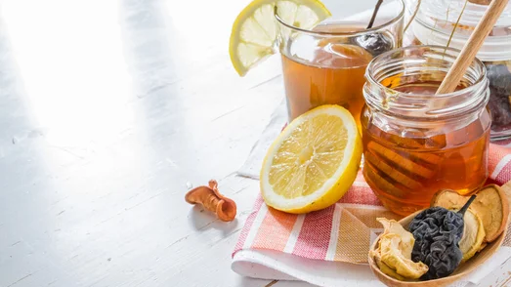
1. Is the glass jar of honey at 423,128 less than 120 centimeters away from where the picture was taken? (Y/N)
Y
